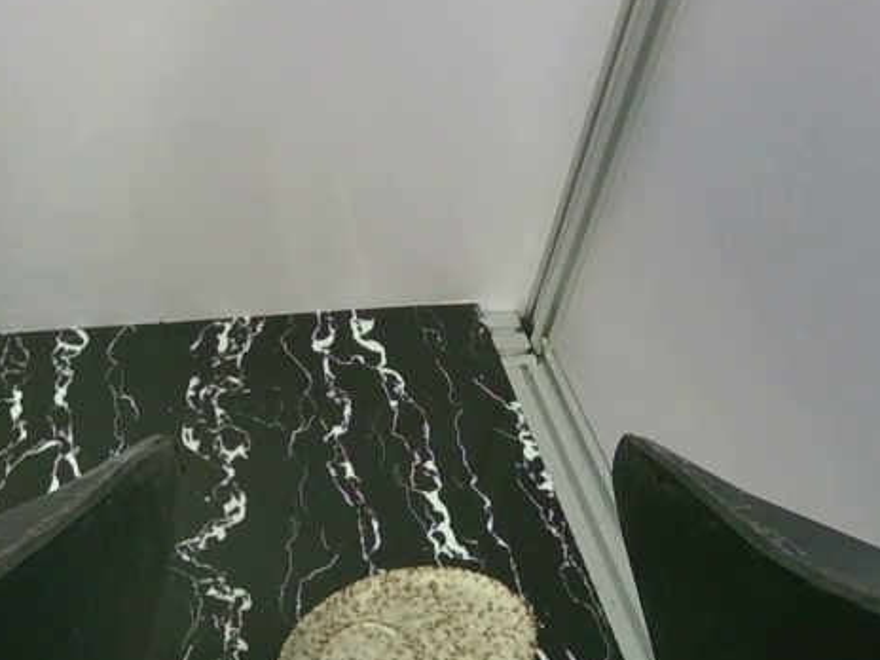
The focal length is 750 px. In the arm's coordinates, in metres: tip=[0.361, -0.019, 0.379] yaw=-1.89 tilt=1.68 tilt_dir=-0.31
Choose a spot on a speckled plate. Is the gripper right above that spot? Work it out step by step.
Speckled plate: at (406, 655)
Where the gripper would land: below the image
Error right in the image: about 0.033 m
Error up in the image: about 0.124 m
Image right, in the arm's axes = (cos(yaw), sin(yaw)) = (cos(-1.89), sin(-1.89)) = (-0.314, -0.949)
Image up, in the arm's axes = (-sin(yaw), cos(yaw)) = (0.949, -0.314)
Move = error right * image right + error up * image up = 0.033 * (-0.314, -0.949) + 0.124 * (0.949, -0.314) = (0.107, -0.070) m
New position = tip + move = (0.361, -0.019) + (0.107, -0.070) = (0.468, -0.089) m
Distance to move = sqrt(0.107^2 + (-0.070)^2) = 0.128 m
Lined up (within 0.02 m)? 0.128 >= 0.02, so no
